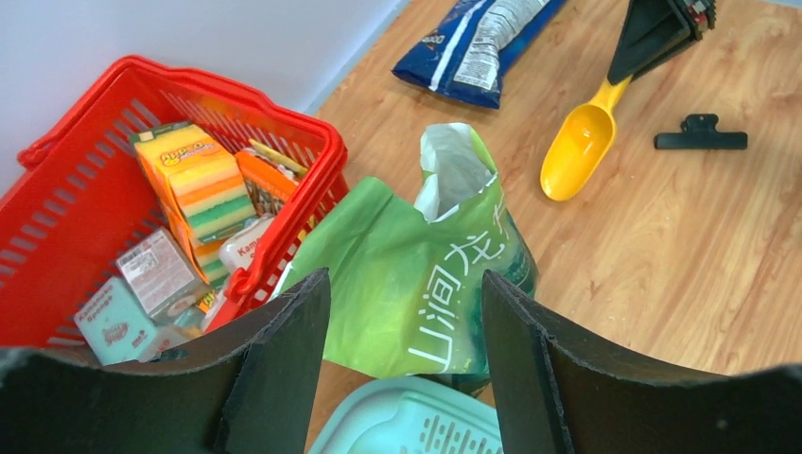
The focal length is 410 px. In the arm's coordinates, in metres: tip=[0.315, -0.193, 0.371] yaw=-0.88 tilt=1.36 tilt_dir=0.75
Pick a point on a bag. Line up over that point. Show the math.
Bag: pixel (405, 254)
Where the gripper would land: (470, 363)
Offset right in the image ≈ -0.036 m
Offset up in the image ≈ 0.069 m
Image right, in the arm's axes = (cos(yaw), sin(yaw)) = (cos(-0.88), sin(-0.88)) = (0.637, -0.771)
Image up, in the arm's axes = (-sin(yaw), cos(yaw)) = (0.771, 0.637)
Move = offset right × image right + offset up × image up = -0.036 × (0.637, -0.771) + 0.069 × (0.771, 0.637) = (0.030, 0.072) m
New position = tip + move = (0.315, -0.193) + (0.030, 0.072) = (0.345, -0.121) m
Length of the move = √(0.030² + 0.072²) = 0.078 m
Lined up before moving (within 0.02 m)? 0.078 ≥ 0.02, so no
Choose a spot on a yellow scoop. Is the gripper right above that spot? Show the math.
Yellow scoop: pixel (585, 136)
Where the gripper would land: (470, 363)
Offset right in the image ≈ 0.142 m
Offset up in the image ≈ 0.259 m
Image right, in the arm's axes = (cos(yaw), sin(yaw)) = (cos(-0.88), sin(-0.88)) = (0.637, -0.771)
Image up, in the arm's axes = (-sin(yaw), cos(yaw)) = (0.771, 0.637)
Move = offset right × image right + offset up × image up = 0.142 × (0.637, -0.771) + 0.259 × (0.771, 0.637) = (0.290, 0.056) m
New position = tip + move = (0.315, -0.193) + (0.290, 0.056) = (0.605, -0.137) m
Length of the move = √(0.290² + 0.056²) = 0.295 m
Lined up (within 0.02 m)? 0.295 ≥ 0.02, so no
